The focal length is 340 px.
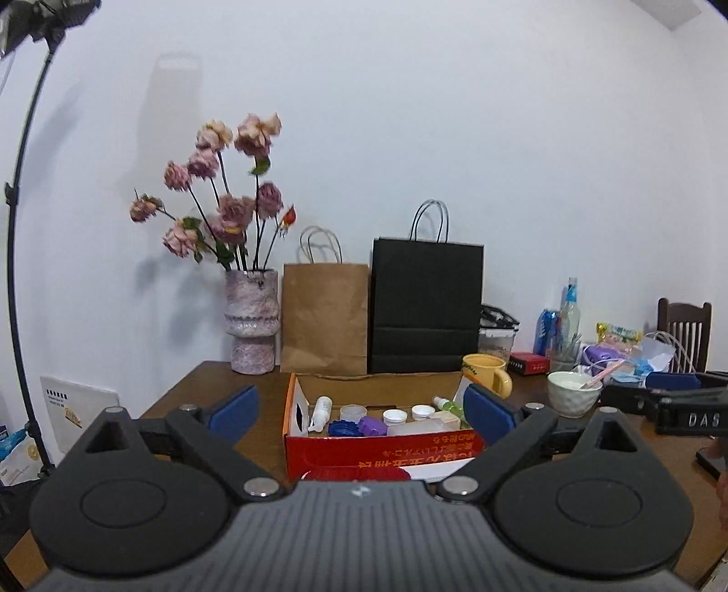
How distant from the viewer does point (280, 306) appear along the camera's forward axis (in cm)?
83.4

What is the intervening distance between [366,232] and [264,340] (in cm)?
36.4

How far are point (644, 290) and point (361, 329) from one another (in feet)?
3.42

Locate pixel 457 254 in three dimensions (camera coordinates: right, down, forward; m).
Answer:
(0.218, -0.113, 0.756)

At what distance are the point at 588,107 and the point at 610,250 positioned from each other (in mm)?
501

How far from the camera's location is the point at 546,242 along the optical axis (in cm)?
87.5

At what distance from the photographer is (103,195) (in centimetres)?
76.9

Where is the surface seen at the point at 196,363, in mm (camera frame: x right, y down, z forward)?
(-463, 167, 860)

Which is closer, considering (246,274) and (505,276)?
(246,274)

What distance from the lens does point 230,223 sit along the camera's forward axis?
614 millimetres

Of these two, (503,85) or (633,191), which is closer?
(503,85)

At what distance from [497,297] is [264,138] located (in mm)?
709

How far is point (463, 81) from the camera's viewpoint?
795 mm

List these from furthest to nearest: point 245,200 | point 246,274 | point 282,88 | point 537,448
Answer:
point 282,88
point 246,274
point 245,200
point 537,448

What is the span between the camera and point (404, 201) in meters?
0.84

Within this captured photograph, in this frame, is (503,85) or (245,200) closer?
(245,200)

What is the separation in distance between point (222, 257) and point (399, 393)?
476mm

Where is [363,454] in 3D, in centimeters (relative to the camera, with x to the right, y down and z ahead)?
(0.2, 18.3, 38.3)

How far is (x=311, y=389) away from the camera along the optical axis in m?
0.60

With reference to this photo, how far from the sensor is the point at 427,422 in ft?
1.56

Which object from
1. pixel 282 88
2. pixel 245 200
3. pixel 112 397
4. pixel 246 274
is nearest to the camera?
pixel 245 200

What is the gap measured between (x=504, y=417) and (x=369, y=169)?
81.0cm

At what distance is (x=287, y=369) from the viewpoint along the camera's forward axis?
79.7 cm
